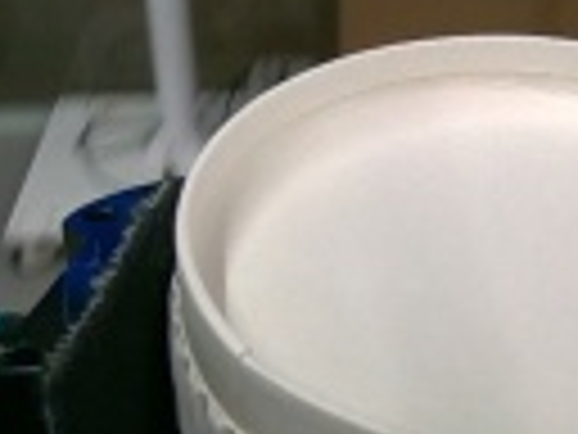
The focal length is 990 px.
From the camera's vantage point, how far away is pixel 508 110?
0.11 meters

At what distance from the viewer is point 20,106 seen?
2692 millimetres

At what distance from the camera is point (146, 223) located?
94 mm

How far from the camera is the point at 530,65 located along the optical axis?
0.11m

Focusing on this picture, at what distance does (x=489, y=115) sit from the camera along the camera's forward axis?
10.6cm

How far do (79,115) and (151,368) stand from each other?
2518 mm

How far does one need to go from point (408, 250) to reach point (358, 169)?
1.4 cm

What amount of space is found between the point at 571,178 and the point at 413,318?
2.7cm

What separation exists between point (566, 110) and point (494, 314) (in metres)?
0.03

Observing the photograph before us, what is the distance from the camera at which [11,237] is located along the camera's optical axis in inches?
80.88

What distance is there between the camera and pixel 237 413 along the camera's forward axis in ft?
0.25

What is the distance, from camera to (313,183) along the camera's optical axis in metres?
0.10

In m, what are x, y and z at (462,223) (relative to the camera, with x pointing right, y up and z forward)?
(0.017, -0.001, 0.091)

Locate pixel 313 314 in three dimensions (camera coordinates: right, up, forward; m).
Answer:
(0.002, -0.008, 0.082)

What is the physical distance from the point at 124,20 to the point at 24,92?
32.5cm

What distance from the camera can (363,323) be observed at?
81mm

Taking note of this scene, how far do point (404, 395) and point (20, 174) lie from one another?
2.45 meters

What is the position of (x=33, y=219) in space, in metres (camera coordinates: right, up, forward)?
(-0.507, -0.010, 2.087)
